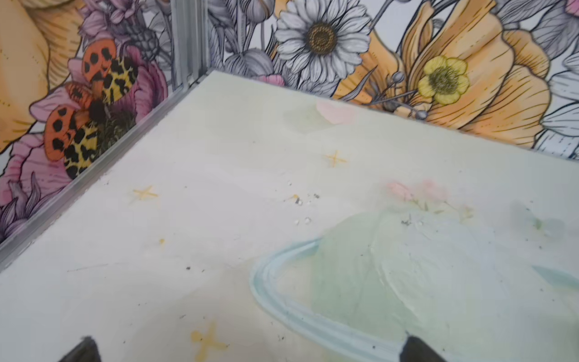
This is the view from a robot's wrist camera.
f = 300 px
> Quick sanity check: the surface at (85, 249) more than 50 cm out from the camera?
No.
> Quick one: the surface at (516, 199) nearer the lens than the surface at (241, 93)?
Yes.
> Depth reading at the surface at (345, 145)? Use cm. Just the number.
36.9
